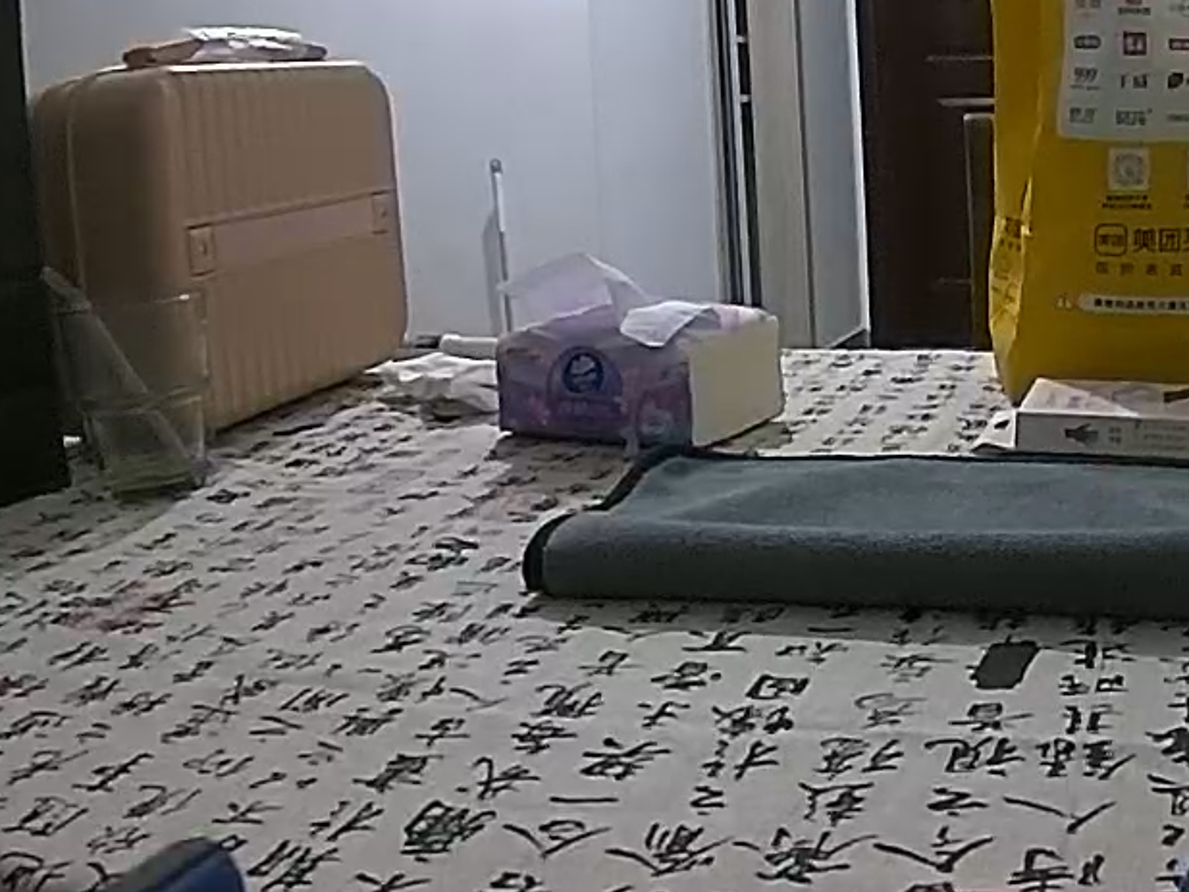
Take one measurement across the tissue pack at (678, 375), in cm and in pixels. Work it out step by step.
Real size ≈ 16.2 cm
Edges: (498, 375), (781, 375)
Size in pixels = 781 − 498 = 283 px
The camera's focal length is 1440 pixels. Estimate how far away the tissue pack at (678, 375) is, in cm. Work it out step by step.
Depth = focal length × real size / size in pixels = 1440 × 16.2 / 283 = 82.4 cm
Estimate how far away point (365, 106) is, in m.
1.00
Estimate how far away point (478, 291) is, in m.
3.38
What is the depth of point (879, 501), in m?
0.59
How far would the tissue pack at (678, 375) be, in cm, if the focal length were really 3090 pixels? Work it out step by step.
Depth = focal length × real size / size in pixels = 3090 × 16.2 / 283 = 176.9 cm
